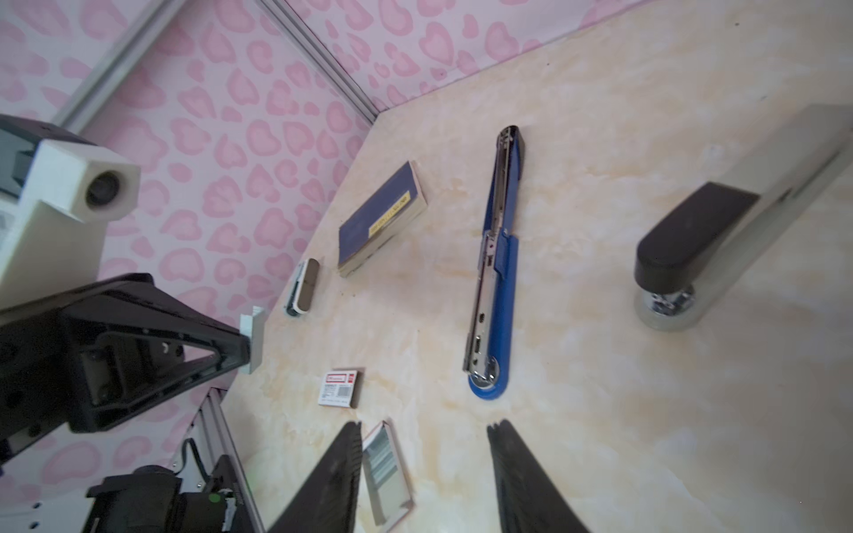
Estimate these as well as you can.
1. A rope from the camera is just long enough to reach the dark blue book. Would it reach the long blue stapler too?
Yes.
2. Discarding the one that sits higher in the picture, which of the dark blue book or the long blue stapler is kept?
The long blue stapler.
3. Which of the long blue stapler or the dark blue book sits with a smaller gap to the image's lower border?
The long blue stapler.
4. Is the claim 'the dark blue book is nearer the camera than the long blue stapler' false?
Yes.
